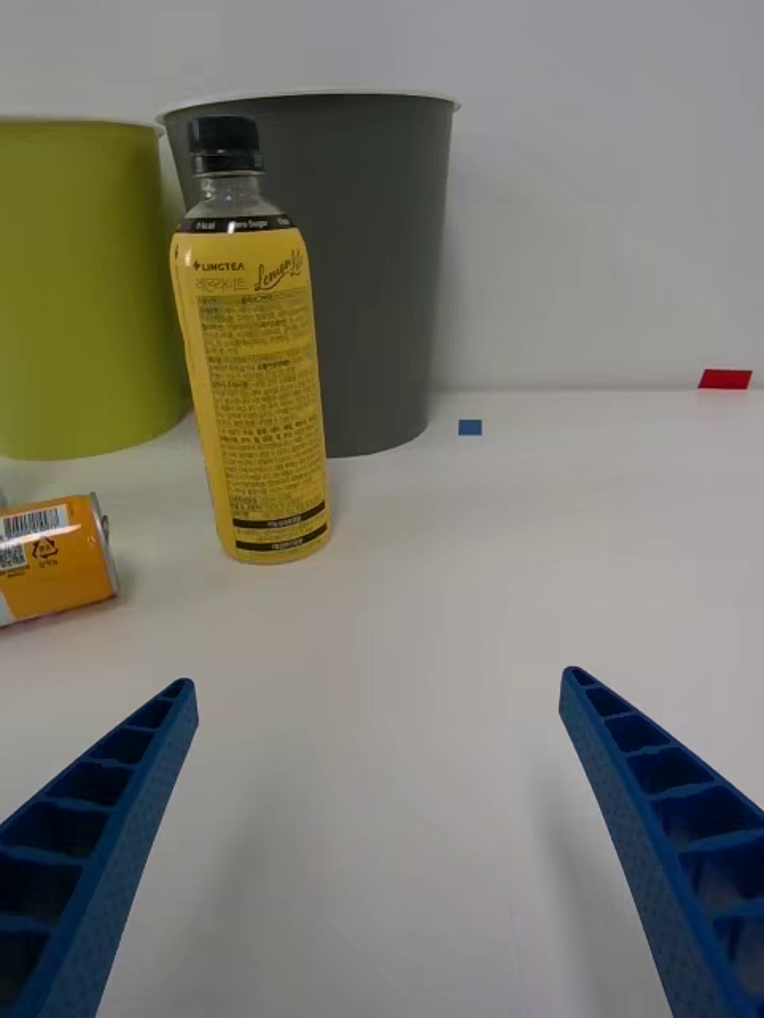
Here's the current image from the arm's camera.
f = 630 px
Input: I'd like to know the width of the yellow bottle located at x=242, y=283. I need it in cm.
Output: It's about 5.9 centimetres across.
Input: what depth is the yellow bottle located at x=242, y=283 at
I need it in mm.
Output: The yellow bottle located at x=242, y=283 sits about 264 millimetres away.
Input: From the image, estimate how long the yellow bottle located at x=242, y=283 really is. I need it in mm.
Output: It comes to about 203 millimetres.
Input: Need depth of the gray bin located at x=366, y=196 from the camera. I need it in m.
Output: It's about 0.379 metres away.
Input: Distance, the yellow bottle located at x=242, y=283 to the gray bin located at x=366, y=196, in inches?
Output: Close to 6.2 inches.
